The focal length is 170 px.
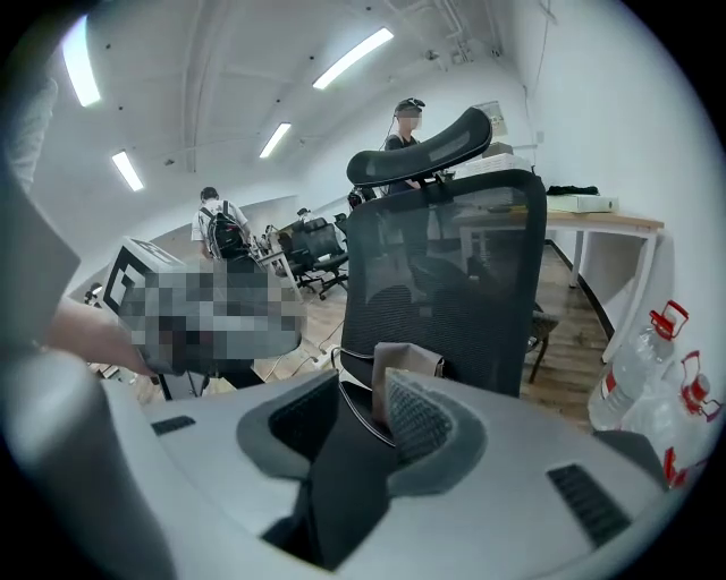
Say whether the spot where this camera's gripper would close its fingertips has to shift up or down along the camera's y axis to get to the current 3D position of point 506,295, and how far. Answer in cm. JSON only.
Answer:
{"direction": "up", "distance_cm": 3.8}

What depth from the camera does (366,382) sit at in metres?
0.43

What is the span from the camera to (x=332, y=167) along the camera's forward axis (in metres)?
3.44

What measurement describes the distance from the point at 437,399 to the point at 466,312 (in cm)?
28.7

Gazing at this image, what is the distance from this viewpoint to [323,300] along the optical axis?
7.003 ft

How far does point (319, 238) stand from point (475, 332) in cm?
247.6

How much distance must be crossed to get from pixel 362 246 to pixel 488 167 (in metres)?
0.81

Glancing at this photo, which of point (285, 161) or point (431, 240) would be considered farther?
point (285, 161)

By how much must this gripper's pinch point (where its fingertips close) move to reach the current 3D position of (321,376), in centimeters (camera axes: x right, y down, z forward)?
(-1.8, 0.2, -1.0)

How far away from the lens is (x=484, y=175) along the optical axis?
0.31 metres

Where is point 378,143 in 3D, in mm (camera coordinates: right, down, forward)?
(285, -2660, 2615)

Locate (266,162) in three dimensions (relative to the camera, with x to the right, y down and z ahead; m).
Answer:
(-2.557, -3.291, 3.580)

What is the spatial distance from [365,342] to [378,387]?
0.384 ft

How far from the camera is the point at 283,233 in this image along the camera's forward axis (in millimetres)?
4832

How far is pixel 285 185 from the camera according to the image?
4.18 metres

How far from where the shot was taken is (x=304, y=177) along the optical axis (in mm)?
4101

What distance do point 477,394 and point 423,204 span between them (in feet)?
1.43

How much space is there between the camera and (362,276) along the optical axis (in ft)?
1.56

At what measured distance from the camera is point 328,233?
2.50m

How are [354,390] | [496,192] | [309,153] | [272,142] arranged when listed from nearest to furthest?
[496,192], [354,390], [272,142], [309,153]

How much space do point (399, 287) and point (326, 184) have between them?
434.4cm

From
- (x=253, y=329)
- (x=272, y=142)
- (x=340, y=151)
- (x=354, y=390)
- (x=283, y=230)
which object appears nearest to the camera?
(x=253, y=329)

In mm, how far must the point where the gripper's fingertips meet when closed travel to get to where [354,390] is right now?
424

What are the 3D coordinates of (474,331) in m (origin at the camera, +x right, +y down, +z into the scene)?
(0.211, 0.084, 0.284)

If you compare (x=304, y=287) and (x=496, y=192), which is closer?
(x=496, y=192)

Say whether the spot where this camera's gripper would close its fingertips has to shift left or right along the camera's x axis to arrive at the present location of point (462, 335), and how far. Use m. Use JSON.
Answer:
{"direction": "right", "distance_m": 0.200}

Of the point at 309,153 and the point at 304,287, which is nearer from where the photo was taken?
the point at 304,287
